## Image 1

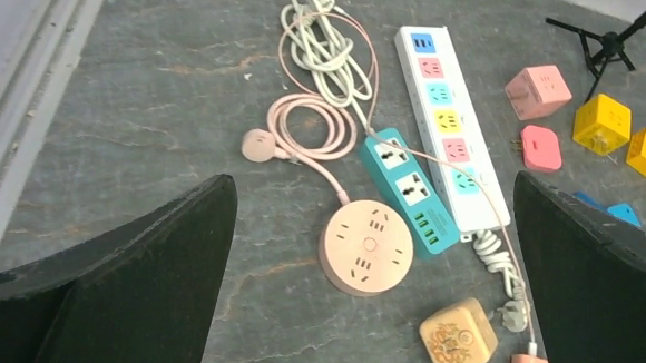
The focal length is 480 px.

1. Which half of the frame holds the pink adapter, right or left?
right
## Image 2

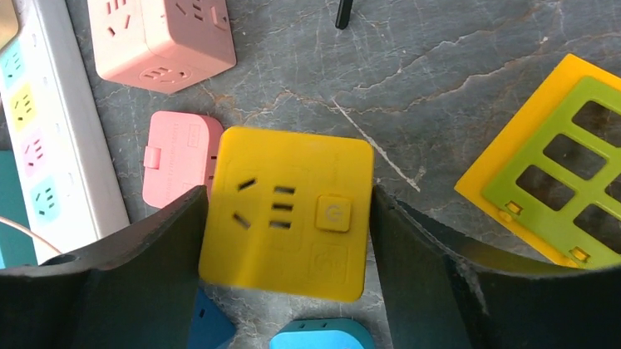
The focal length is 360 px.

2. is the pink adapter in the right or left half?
left
